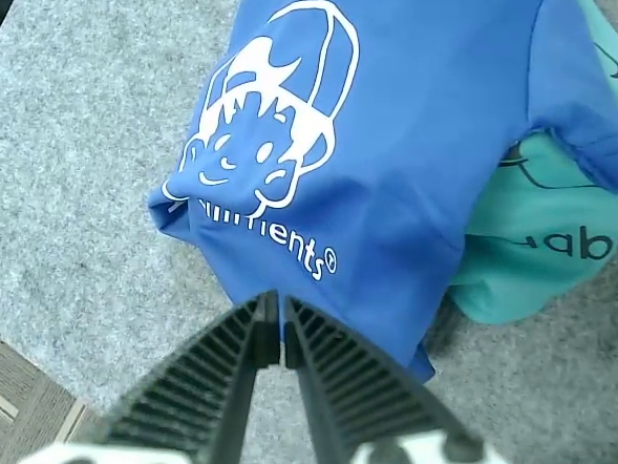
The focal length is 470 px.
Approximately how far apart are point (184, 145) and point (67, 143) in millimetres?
91

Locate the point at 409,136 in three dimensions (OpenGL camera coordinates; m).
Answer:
(0.036, 0.034, -0.170)

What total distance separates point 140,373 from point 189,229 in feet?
0.339

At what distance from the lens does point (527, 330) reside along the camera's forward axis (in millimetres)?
265

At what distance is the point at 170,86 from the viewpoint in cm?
32.5

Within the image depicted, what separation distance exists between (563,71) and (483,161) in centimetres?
4.3

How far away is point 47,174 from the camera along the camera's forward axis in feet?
1.115

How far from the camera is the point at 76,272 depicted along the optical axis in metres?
0.329

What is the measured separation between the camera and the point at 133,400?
0.292 ft

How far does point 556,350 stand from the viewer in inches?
10.28

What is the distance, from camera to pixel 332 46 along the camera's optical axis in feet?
0.721

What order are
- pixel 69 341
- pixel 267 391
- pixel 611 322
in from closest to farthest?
pixel 611 322
pixel 267 391
pixel 69 341

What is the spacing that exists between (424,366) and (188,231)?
0.159 metres

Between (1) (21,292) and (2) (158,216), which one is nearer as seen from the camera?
(2) (158,216)

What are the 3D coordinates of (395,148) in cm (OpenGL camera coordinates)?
(3.1, 3.0, -17.1)

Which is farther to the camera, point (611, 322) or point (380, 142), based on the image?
point (611, 322)

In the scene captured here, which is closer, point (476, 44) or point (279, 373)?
point (476, 44)

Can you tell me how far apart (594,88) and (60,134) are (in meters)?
0.330

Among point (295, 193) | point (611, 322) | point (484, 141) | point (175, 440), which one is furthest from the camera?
point (611, 322)

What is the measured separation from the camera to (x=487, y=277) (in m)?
0.235

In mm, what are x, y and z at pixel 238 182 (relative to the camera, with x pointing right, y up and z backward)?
(-34, 24, -226)

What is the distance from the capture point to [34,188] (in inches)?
13.44

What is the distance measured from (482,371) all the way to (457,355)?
15mm
